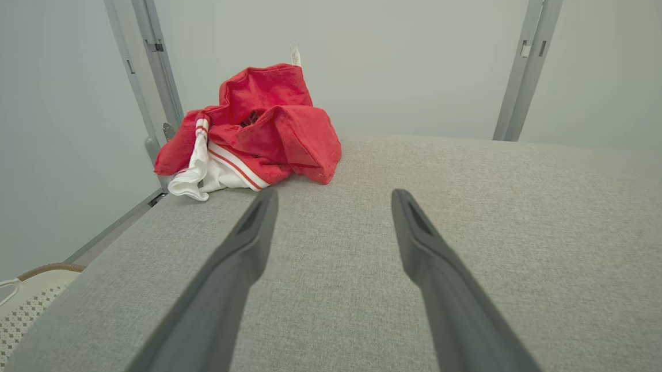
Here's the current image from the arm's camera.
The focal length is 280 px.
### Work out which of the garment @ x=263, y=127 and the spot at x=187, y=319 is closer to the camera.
the spot at x=187, y=319

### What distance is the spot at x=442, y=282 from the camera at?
7.3 cm

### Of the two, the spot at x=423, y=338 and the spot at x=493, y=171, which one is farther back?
the spot at x=493, y=171

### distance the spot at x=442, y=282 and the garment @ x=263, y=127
27.6 cm

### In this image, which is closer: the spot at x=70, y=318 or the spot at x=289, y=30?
the spot at x=70, y=318

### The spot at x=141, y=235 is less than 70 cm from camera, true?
yes

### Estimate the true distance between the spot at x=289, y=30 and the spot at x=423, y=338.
70.6 cm

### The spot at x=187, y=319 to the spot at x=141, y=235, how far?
28.1 cm

